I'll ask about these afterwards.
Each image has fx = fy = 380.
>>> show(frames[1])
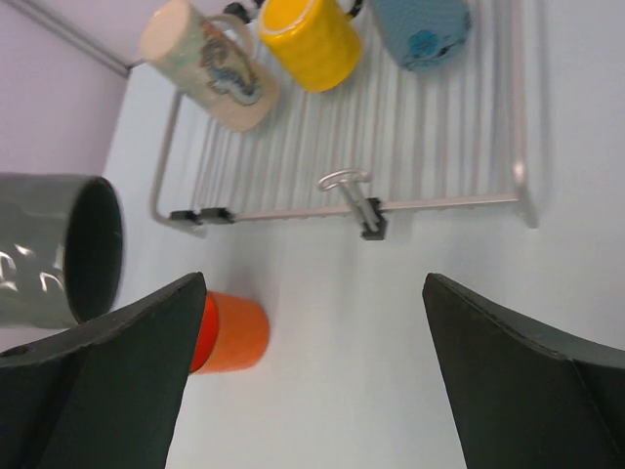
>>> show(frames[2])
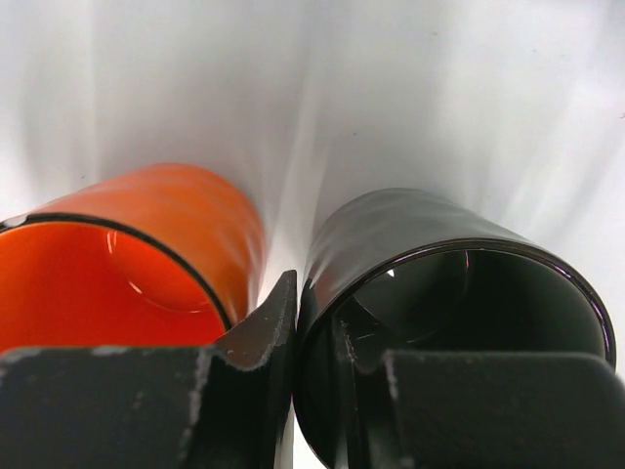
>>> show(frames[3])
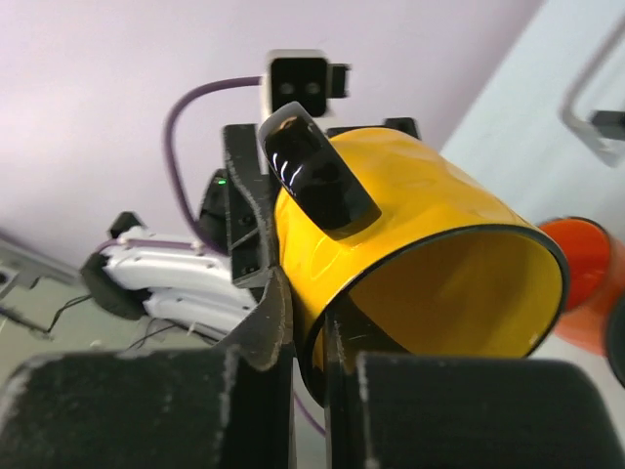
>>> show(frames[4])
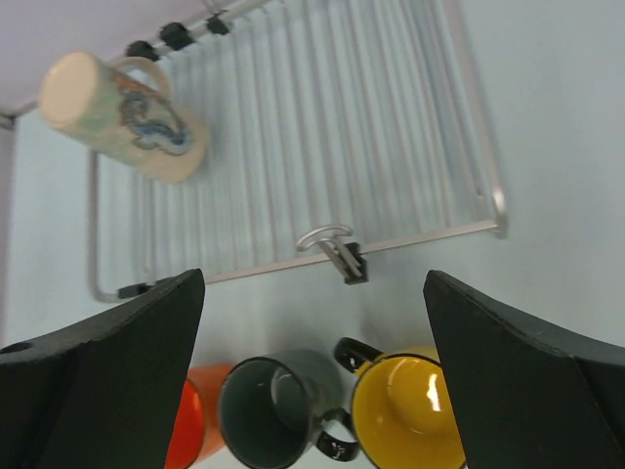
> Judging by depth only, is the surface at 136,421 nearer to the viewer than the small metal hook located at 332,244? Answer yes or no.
yes
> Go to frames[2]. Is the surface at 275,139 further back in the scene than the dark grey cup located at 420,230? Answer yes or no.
yes
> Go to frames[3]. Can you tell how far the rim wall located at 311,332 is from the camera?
4.2 inches
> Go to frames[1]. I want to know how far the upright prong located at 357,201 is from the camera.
12.4 inches
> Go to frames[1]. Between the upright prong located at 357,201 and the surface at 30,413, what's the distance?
10.7 inches
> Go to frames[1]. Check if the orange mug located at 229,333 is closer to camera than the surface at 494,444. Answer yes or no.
no
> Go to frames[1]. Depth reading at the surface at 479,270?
13.2 inches
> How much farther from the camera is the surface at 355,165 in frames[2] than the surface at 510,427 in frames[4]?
3.5 inches
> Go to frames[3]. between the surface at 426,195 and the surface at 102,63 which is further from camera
the surface at 102,63
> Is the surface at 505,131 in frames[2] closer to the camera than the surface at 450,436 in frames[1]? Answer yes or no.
yes
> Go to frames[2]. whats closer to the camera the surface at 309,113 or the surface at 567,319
the surface at 567,319
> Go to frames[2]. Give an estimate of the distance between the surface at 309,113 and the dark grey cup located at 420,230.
3.3 inches
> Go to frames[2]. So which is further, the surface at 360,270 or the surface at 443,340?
the surface at 443,340
